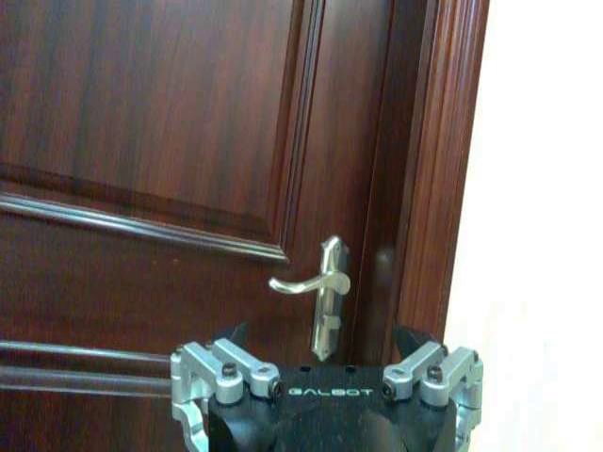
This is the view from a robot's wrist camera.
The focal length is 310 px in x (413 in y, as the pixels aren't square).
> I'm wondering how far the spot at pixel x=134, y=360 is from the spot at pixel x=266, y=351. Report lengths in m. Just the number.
0.187
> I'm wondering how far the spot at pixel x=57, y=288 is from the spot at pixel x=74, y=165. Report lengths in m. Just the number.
0.126
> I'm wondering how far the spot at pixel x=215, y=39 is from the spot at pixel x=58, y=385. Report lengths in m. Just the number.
0.420
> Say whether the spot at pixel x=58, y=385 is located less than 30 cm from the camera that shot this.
no
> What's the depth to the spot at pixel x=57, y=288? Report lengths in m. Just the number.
0.406
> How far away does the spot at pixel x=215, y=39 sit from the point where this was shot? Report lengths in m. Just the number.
0.445
